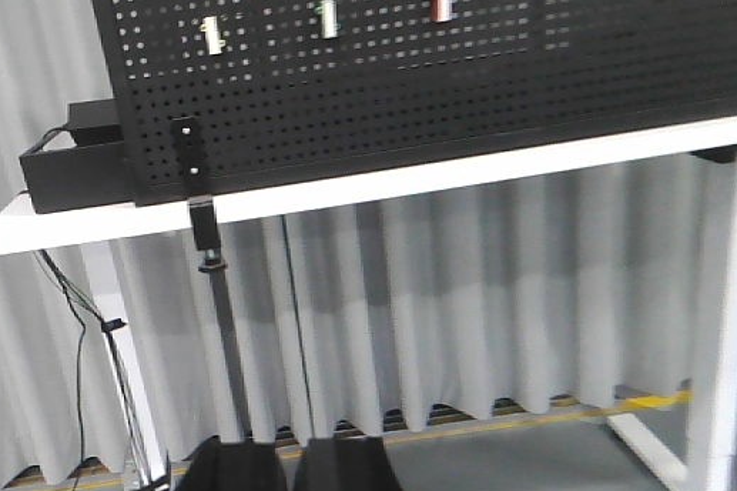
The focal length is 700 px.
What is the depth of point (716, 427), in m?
1.304
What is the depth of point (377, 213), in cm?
157.3
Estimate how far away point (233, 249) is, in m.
1.560
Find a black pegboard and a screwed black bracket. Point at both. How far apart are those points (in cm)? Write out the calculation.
Black pegboard: pixel (292, 104), depth ≈ 80.5 cm
Screwed black bracket: pixel (184, 129), depth ≈ 80.2 cm
Difference in the image plane ≈ 12.6 cm
Depth difference = 80.5 - 80.2 = 0.3 cm
Distance = √(difference in the image plane² + depth difference²) = √(12.6² + 0.3²) = 12.6 cm
